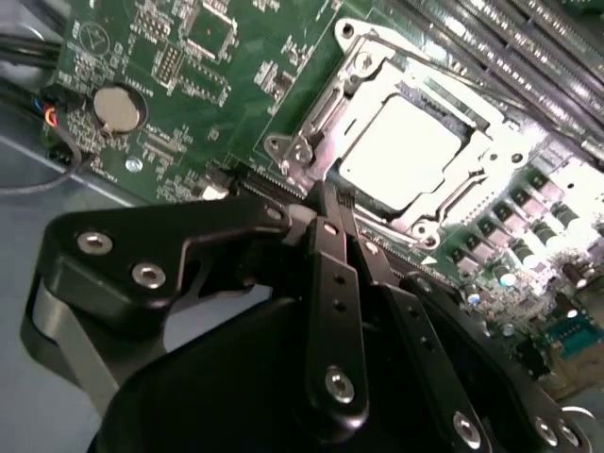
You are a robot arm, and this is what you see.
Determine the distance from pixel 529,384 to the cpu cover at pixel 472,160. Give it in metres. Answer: Around 0.102 metres, point to point.
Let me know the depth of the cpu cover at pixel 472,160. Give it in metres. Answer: Looks like 0.163 metres.
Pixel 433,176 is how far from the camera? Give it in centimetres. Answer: The camera is 16.7 centimetres from pixel 433,176.
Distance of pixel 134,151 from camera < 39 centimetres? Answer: Yes
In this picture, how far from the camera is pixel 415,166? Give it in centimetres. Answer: I'd say 16.5 centimetres.
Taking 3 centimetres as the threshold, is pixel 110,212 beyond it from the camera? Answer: Yes
